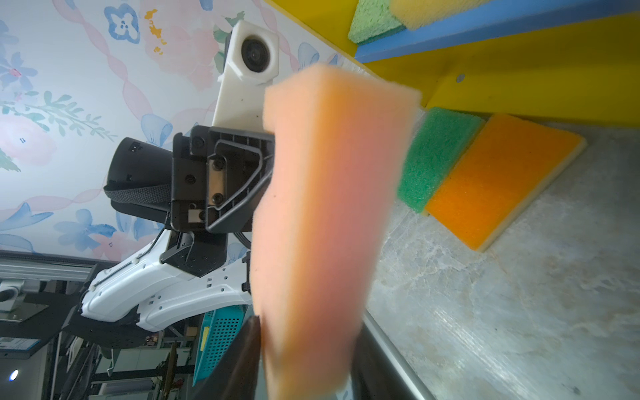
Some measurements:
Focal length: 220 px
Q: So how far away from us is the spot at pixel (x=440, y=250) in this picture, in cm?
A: 26 centimeters.
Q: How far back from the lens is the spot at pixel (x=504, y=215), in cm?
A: 20 centimeters.
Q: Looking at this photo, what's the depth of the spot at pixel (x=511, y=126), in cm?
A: 21 centimeters.
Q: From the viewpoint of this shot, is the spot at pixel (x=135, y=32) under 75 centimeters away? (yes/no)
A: Yes.
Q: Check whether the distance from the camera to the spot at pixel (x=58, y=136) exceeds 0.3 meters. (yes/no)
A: Yes.
